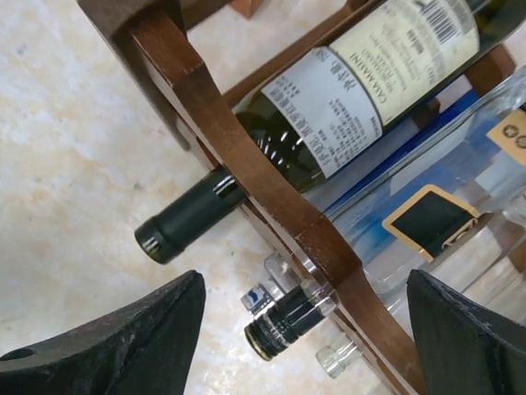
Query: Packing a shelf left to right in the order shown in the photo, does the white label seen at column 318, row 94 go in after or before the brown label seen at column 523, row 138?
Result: before
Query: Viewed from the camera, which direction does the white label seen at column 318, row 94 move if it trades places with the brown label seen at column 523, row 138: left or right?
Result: right
